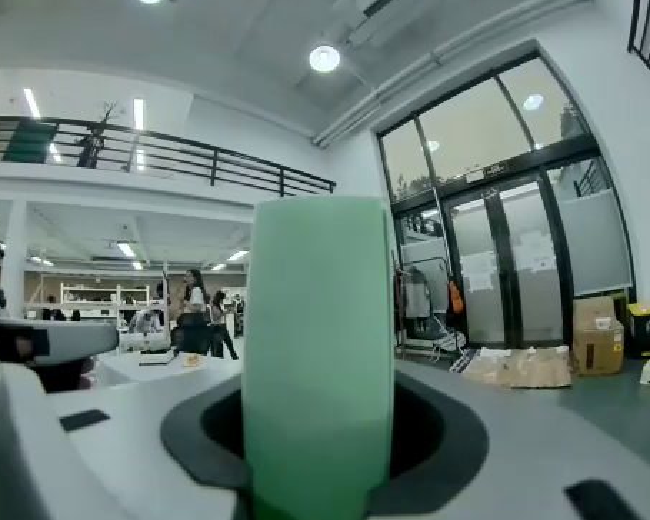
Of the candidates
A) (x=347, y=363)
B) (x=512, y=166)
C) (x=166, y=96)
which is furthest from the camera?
(x=166, y=96)

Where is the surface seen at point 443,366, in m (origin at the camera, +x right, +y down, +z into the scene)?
(1.477, 1.351, 2.345)

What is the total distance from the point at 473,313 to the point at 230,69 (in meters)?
5.86

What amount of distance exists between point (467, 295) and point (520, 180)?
1743mm

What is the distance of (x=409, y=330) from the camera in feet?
11.32

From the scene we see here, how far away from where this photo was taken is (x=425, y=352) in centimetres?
282.1

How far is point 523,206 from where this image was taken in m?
2.13

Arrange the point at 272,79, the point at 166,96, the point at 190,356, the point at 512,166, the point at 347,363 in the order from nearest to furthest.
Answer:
the point at 347,363 → the point at 190,356 → the point at 512,166 → the point at 166,96 → the point at 272,79

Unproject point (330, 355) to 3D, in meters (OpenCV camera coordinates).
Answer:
(0.003, 0.046, 0.099)

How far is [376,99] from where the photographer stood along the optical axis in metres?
3.25

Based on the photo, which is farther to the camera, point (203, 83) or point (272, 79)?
point (272, 79)

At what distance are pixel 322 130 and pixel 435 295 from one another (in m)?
4.15

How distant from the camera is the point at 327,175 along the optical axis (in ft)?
14.70

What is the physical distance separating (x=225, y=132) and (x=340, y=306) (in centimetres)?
415.4

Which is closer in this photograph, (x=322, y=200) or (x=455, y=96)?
(x=322, y=200)

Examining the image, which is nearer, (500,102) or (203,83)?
(500,102)

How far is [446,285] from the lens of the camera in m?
2.87

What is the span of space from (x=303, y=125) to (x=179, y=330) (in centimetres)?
436.7

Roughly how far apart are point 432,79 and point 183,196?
4.21 m

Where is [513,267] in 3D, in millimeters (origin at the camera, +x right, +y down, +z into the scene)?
(2444, 119, 2246)

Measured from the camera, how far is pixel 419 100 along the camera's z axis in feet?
9.87

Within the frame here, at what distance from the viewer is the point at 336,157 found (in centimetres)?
445.5

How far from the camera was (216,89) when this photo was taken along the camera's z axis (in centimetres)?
301.0
